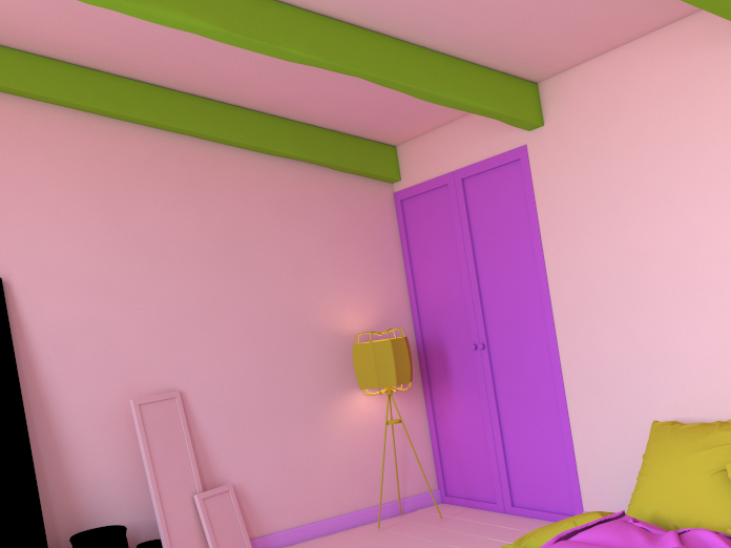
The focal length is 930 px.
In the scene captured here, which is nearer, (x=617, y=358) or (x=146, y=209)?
(x=617, y=358)

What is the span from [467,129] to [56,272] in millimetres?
3064

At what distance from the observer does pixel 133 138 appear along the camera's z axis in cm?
665

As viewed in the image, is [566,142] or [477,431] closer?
[566,142]

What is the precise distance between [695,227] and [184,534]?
12.5 ft

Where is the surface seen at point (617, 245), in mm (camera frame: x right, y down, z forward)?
(1518, -173, 5677)

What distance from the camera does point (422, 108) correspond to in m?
6.73

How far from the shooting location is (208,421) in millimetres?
6676

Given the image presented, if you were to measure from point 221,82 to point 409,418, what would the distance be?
9.95ft

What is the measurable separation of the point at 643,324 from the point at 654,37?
1648 millimetres

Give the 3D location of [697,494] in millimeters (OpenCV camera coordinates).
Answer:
(1627, 1084, 4577)

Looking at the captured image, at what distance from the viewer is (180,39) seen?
19.2ft

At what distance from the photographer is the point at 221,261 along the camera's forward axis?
6.87 metres

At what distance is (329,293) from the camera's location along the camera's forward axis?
730cm

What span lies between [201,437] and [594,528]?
3.12 m

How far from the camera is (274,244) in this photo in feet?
23.3

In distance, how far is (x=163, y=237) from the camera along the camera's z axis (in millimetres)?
6670

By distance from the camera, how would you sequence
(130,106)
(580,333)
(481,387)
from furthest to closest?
(481,387) > (130,106) > (580,333)

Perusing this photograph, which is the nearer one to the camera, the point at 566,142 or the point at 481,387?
the point at 566,142

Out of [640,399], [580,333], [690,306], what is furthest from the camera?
[580,333]

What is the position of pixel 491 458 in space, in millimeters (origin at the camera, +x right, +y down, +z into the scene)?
(937, 1378, 6948)

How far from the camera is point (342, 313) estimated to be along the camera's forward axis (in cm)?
734

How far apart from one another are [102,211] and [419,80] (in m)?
2.42
